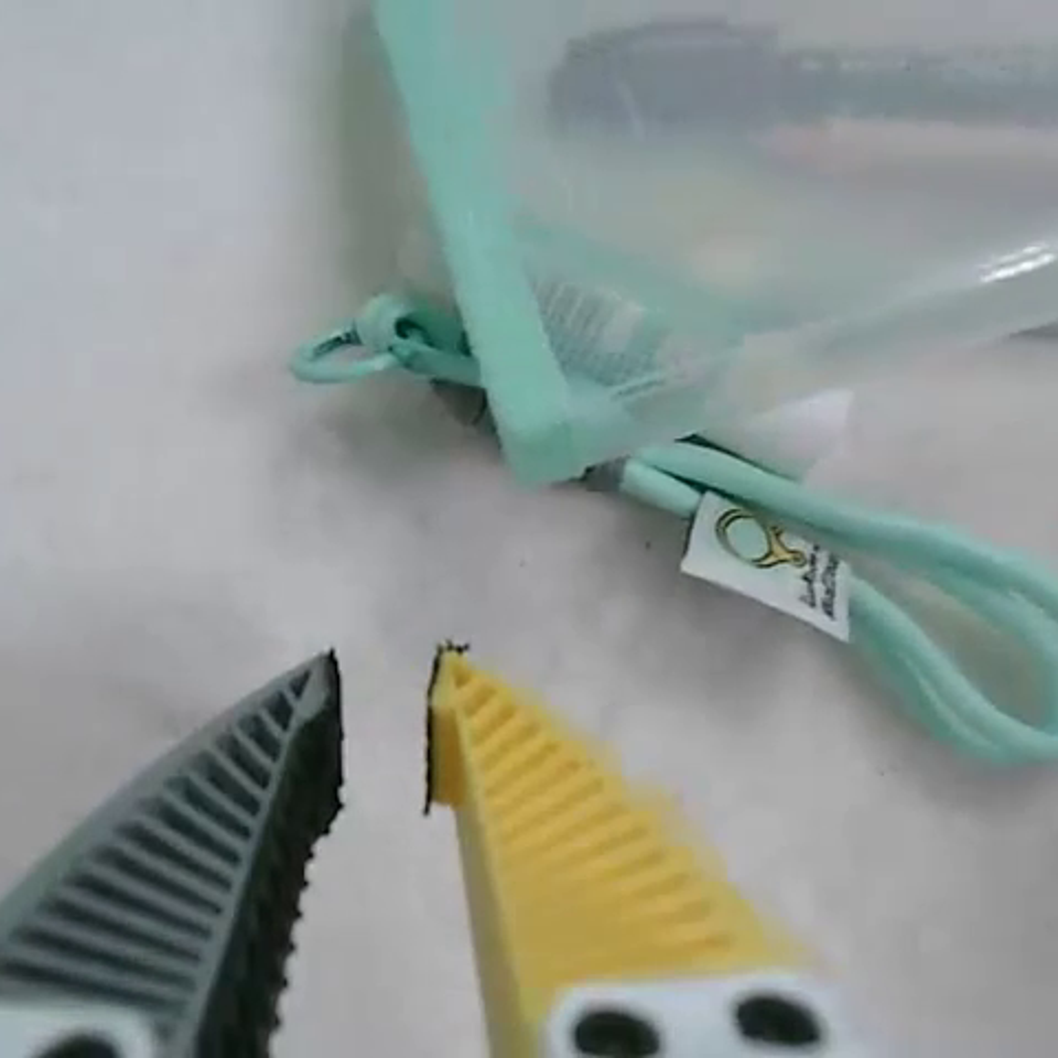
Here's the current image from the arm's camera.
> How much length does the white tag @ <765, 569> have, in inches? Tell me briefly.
The object referred to as the white tag @ <765, 569> is roughly 1.2 in long.
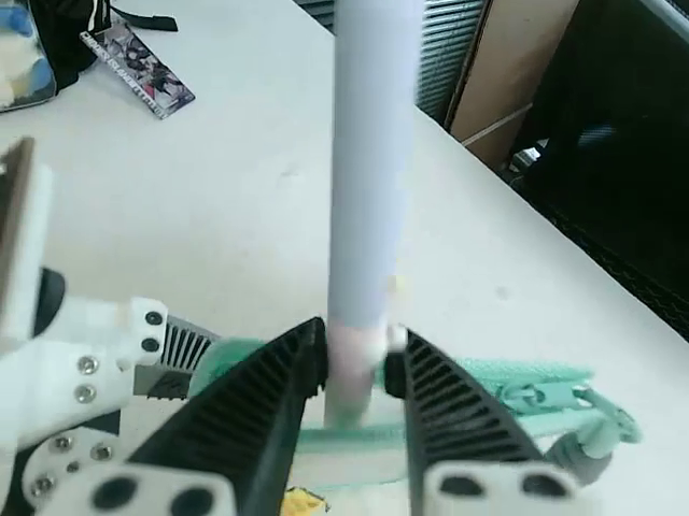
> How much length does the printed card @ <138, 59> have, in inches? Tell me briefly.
The object referred to as the printed card @ <138, 59> is roughly 4.0 in long.
